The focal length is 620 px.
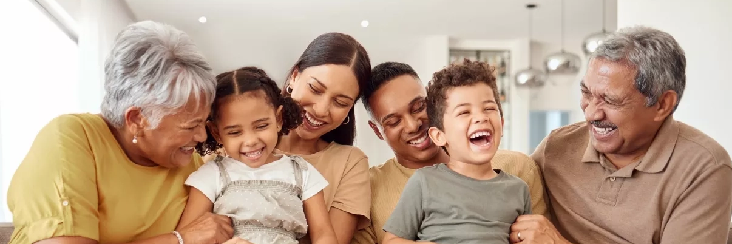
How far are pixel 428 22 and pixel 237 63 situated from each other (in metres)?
4.05

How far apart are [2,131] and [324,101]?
9.71 feet

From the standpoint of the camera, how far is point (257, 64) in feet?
35.6

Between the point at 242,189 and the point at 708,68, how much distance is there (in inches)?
120

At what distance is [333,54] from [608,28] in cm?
745

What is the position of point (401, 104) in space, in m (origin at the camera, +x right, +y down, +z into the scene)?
(0.13, -0.06, 2.20)

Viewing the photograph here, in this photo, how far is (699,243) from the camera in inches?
70.1

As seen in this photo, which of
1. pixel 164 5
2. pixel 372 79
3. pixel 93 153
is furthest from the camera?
pixel 164 5

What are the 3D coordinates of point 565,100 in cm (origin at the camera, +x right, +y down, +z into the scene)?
(324, -35, 1013)

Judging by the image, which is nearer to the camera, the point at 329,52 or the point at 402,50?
the point at 329,52

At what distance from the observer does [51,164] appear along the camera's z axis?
57.3 inches

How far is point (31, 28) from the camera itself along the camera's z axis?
15.9 feet

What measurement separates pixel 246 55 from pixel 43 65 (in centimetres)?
548

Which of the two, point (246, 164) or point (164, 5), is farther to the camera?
point (164, 5)

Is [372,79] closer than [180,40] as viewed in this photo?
No

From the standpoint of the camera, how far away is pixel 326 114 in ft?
6.85

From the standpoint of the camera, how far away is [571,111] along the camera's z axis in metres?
10.2

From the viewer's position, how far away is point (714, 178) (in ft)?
5.91

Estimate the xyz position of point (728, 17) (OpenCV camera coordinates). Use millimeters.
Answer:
(2064, -593, 3568)

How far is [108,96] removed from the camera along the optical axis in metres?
1.61

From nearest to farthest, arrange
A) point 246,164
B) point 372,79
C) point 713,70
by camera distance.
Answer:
1. point 246,164
2. point 372,79
3. point 713,70

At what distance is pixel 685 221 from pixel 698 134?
11.7 inches

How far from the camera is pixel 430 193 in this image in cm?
179
